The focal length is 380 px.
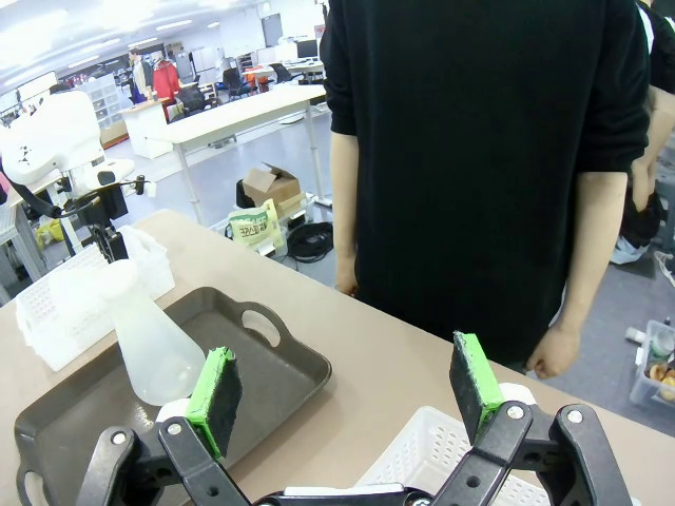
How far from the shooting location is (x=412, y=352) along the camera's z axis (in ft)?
1.470

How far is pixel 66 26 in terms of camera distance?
389.0 centimetres

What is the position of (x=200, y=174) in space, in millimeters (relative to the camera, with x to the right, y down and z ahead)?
(-1474, -932, 3845)

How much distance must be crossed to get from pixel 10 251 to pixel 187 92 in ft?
12.011

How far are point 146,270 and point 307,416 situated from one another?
1.179 ft

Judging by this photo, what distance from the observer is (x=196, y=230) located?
0.797m

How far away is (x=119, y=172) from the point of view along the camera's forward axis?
1.736ft

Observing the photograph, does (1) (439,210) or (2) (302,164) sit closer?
(1) (439,210)

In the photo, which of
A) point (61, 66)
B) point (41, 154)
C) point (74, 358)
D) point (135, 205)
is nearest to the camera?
point (41, 154)

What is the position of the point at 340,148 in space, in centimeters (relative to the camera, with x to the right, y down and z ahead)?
(0.2, -17.3, 56.7)

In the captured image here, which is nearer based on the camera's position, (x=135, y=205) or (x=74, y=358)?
(x=74, y=358)

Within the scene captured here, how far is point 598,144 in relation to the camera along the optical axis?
0.341m

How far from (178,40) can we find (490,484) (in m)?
6.702

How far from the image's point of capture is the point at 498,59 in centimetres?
31.8

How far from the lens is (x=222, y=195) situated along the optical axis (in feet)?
10.721

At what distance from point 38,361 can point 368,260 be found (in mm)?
591

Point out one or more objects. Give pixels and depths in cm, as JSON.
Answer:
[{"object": "tray", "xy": [265, 364], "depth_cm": 45.8}]

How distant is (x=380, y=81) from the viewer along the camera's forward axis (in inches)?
15.80
